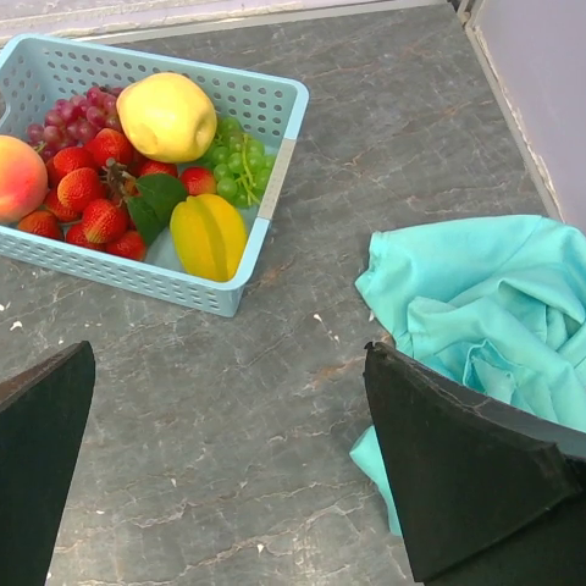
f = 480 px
Determine the physical width of the lemon at pixel (166,116). [millimeters] Answer in JSON. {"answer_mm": 80}
Could you tell me how far apart the lemon at pixel (166,116) and the teal cloth at pixel (490,307) really are? [millimeters] Answer in JSON. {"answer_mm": 292}
